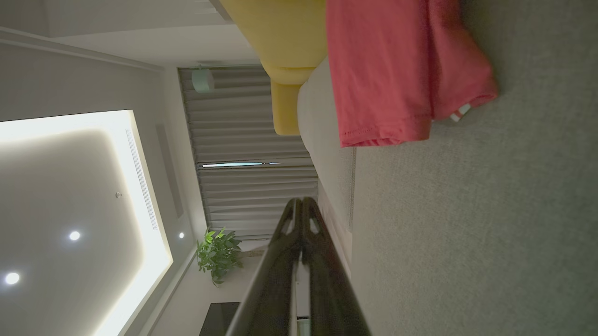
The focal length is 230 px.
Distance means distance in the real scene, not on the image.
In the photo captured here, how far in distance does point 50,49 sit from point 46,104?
42.2 cm

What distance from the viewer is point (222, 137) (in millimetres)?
3659

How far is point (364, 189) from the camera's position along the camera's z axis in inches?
13.21

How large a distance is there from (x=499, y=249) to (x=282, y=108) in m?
2.746

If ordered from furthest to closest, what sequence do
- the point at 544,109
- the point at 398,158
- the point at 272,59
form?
1. the point at 272,59
2. the point at 398,158
3. the point at 544,109

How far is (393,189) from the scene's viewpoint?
0.237 m

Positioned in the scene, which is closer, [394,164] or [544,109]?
[544,109]

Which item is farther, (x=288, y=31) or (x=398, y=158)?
(x=288, y=31)

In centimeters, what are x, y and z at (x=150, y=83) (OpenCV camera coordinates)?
(-201.2, -139.0, 305.3)

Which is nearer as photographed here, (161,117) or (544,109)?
(544,109)

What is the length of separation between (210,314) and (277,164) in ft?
7.654

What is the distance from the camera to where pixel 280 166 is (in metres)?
3.873

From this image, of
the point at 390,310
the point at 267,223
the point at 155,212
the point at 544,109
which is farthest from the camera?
the point at 267,223

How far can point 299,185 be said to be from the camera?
4012 mm

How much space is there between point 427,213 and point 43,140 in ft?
8.525

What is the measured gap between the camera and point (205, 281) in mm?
3426

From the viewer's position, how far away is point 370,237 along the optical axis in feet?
1.022

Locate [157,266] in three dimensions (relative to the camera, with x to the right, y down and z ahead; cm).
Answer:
(-190.0, 106.7, 304.0)

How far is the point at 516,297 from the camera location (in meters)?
0.115

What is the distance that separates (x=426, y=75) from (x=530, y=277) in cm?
12.3

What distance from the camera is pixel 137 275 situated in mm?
2691

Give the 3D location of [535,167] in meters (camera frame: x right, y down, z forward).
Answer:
(0.111, -0.009, 0.104)
